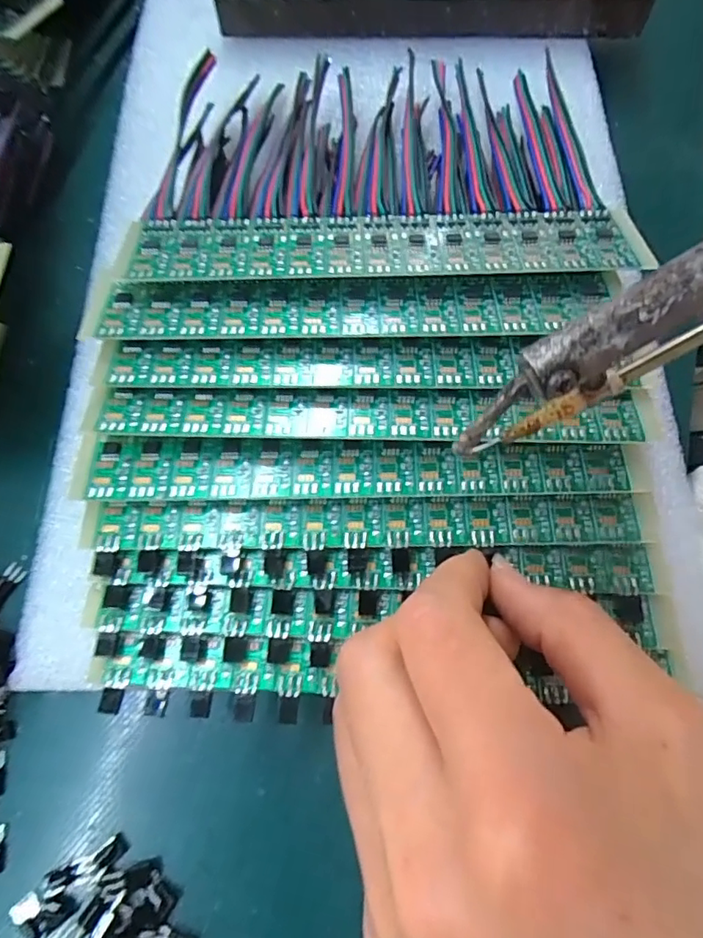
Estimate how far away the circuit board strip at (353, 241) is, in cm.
17.3
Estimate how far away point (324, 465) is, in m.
0.158
